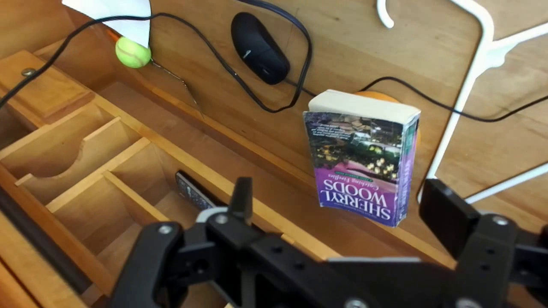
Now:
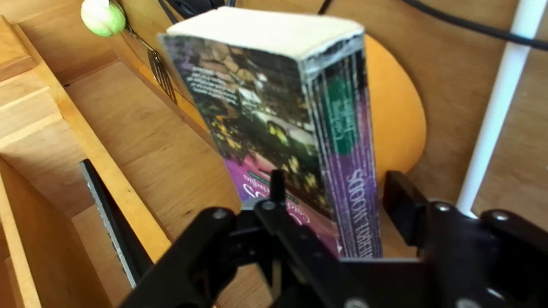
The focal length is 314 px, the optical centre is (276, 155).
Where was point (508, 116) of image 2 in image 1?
[452, 136]
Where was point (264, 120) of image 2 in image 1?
[368, 144]
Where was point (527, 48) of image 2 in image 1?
[459, 115]
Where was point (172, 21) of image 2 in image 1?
[225, 67]
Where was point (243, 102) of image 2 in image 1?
[354, 138]
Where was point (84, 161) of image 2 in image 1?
[179, 171]
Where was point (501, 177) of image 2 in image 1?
[448, 159]
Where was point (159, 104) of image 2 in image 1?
[175, 119]
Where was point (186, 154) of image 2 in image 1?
[216, 158]
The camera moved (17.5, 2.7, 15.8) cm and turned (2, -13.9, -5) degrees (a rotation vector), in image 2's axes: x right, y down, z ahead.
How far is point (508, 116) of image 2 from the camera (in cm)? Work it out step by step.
Match in image 1: (452, 136)
Lens distortion: small
Without the rotation = (452, 136) rotated by (-2, 13.9, 5) degrees = (571, 167)
Shift in x = 571 - 508 = 63 px
Pixels from centre = 571 - 276 = 295 px
Depth = (focal length * move right - pixels from centre * move ahead) / shift = (314 * 17.5 - 295 * 15.8) / 63 = (5495 - 4661) / 63 = 834 / 63 = 13.2 cm
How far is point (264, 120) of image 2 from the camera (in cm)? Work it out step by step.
Match in image 1: (368, 144)
Lens distortion: small
Without the rotation = (368, 144) rotated by (-2, 13.9, 5) degrees = (459, 167)
Shift in x = 459 - 264 = 195 px
Pixels from centre = 459 - 276 = 183 px
Depth = (focal length * move right - pixels from centre * move ahead) / shift = (314 * 17.5 - 183 * 15.8) / 195 = (5495 - 2891.4) / 195 = 2603.6 / 195 = 13.4 cm
